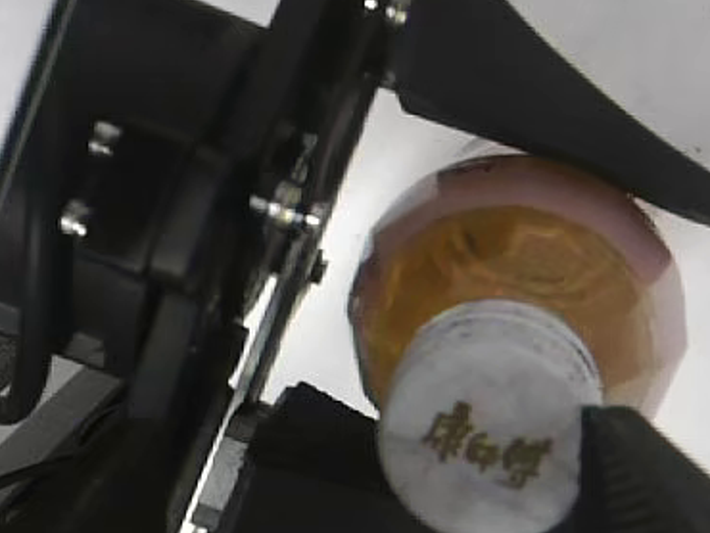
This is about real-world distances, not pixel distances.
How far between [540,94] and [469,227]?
2.5 centimetres

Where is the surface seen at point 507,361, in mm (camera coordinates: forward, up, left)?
(121, -12, -20)

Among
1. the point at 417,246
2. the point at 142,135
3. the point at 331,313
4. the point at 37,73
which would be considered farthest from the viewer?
the point at 331,313

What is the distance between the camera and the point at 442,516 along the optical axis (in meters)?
0.127

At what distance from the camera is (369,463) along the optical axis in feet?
0.554

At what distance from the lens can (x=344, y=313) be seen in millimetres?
354

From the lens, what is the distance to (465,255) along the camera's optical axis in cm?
15.9

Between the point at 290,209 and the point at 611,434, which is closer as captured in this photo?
the point at 611,434

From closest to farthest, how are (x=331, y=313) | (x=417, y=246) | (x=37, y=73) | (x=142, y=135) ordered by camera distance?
(x=37, y=73)
(x=142, y=135)
(x=417, y=246)
(x=331, y=313)

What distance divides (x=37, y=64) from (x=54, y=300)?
0.208 ft

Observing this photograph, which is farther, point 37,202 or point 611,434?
point 37,202

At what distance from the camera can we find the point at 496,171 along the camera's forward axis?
6.78 inches

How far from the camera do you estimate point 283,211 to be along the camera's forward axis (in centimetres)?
14.7

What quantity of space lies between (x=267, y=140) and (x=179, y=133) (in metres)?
0.016

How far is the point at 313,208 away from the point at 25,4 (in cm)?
6.4

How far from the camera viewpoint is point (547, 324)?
13.0cm

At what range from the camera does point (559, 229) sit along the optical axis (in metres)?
0.159

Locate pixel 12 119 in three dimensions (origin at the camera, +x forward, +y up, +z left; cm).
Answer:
(9.4, 1.4, 3.3)

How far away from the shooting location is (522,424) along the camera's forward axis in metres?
0.121

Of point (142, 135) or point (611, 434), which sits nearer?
point (611, 434)

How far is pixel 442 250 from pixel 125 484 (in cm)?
7.6

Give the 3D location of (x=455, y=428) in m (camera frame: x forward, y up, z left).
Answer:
(0.123, -0.021, -0.013)

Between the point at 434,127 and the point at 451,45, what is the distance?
0.595 feet
